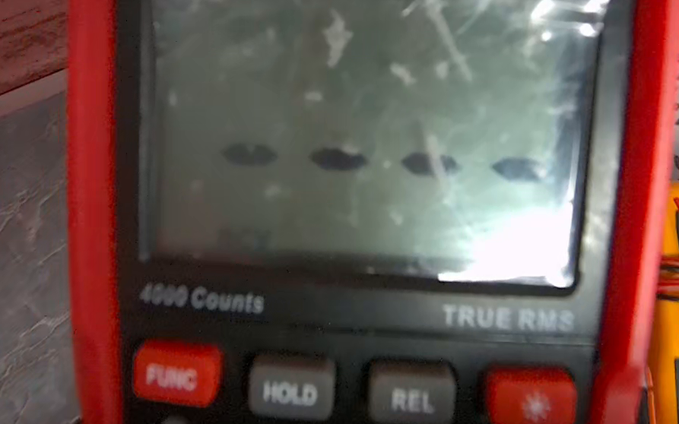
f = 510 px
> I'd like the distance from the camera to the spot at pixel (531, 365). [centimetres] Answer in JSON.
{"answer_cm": 6.9}
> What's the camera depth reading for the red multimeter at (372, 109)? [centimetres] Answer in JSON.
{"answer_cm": 6.3}
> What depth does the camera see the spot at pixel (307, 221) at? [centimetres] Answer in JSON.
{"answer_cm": 6.7}
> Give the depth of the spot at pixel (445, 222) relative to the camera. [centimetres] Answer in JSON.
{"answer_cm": 6.6}
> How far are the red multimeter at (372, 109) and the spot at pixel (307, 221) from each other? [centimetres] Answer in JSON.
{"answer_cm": 1.6}
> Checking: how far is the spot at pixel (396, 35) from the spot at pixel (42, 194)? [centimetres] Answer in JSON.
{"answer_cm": 36.6}
